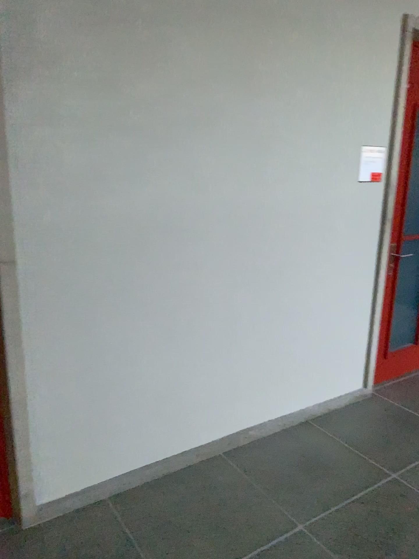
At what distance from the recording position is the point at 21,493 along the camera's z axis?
205 cm

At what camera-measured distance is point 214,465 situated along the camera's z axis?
2508mm

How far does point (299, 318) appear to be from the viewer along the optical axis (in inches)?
111

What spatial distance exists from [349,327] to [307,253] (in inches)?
27.8

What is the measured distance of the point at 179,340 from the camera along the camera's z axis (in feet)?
7.77

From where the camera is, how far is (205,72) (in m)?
2.13

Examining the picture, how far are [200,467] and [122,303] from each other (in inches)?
40.4

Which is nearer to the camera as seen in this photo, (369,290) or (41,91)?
(41,91)

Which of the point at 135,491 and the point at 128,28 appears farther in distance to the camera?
the point at 135,491

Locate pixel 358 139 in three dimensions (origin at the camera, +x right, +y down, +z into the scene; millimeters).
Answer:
(896, -802, 2783)

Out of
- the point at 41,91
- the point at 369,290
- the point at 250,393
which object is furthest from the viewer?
the point at 369,290

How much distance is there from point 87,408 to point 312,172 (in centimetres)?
173

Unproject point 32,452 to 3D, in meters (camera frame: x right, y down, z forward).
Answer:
(-0.78, 0.79, 2.05)

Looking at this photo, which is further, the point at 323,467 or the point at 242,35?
the point at 323,467

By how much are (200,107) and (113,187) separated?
571mm

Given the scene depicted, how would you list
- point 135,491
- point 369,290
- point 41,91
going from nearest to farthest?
point 41,91, point 135,491, point 369,290

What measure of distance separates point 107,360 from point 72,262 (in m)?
0.50

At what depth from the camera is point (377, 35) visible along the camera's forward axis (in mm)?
2682

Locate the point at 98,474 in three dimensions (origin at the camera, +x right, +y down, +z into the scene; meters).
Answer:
(-0.54, 0.97, 2.25)

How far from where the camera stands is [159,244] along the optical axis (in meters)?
2.19

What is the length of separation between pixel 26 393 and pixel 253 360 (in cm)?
126

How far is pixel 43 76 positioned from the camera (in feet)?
5.73

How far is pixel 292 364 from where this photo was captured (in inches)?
113
